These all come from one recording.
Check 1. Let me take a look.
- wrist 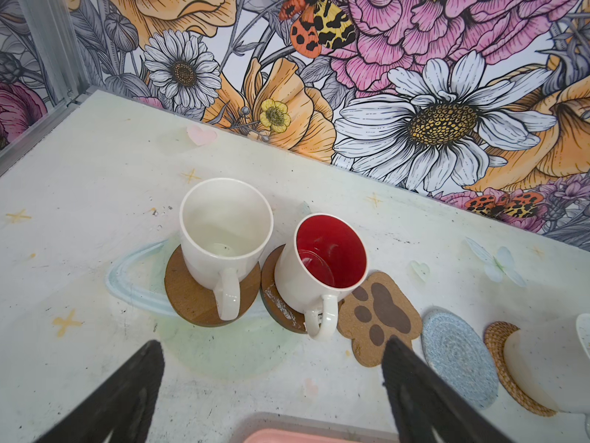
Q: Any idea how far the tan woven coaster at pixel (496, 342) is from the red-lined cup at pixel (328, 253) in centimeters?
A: Around 27.8 centimeters.
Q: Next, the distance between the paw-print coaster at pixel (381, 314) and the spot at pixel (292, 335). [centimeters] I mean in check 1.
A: Around 12.8 centimeters.
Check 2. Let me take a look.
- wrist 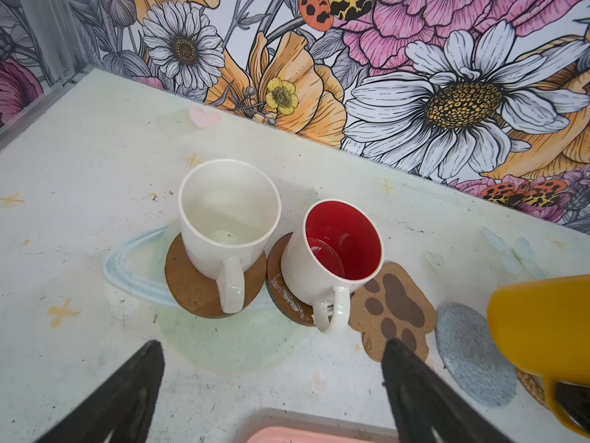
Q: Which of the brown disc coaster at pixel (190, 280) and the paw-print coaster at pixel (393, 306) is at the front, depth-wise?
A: The brown disc coaster.
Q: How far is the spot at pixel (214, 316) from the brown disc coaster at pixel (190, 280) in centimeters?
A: Around 4.3 centimeters.
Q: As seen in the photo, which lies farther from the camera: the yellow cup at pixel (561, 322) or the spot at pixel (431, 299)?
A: The spot at pixel (431, 299).
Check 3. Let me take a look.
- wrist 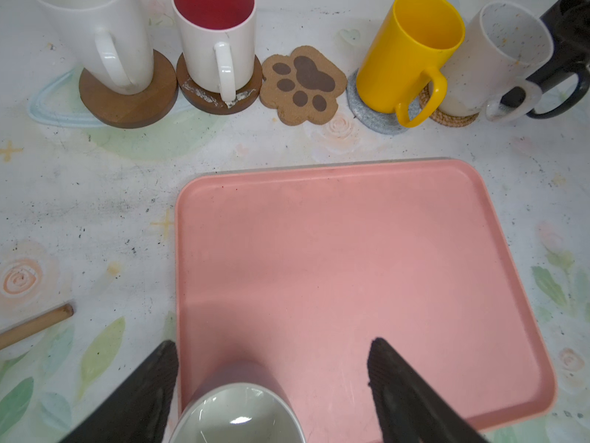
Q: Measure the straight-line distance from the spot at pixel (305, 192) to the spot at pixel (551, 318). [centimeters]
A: Around 32.3 centimeters.
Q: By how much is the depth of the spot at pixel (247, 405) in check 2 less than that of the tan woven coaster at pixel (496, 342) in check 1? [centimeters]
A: 15.9 centimeters.
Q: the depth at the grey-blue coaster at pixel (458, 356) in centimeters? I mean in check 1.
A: Around 35.0 centimeters.
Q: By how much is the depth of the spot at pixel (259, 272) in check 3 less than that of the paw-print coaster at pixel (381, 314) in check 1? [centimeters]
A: 8.2 centimeters.
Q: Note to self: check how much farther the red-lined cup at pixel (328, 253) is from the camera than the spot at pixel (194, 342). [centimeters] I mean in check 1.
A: Around 7.6 centimeters.
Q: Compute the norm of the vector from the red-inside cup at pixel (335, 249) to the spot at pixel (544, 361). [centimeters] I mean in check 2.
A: Around 20.2 centimeters.
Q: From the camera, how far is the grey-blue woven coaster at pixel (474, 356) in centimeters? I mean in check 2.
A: Around 32.8 centimeters.
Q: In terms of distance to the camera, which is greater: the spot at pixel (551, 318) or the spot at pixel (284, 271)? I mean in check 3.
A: The spot at pixel (551, 318).
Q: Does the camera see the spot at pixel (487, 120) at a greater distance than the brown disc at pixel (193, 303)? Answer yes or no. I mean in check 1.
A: Yes.
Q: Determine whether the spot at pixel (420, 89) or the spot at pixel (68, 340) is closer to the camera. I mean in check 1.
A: The spot at pixel (68, 340).
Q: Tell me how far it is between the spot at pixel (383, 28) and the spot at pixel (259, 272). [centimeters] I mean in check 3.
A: Around 28.2 centimeters.
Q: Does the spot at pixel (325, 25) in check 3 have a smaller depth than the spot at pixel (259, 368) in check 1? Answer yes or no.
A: No.
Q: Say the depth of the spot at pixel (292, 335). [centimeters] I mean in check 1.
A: Around 29.4 centimeters.
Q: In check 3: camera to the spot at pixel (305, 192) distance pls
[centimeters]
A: Around 29.7 centimeters.
